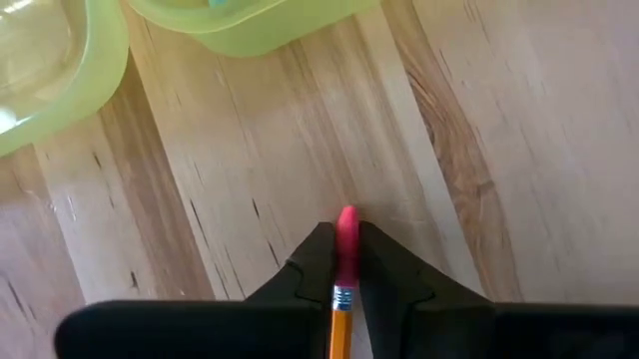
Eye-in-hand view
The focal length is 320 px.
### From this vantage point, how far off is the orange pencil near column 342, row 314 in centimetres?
9.8 cm

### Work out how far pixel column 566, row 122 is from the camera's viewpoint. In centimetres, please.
10.4 cm

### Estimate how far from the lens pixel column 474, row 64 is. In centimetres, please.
10.5 cm

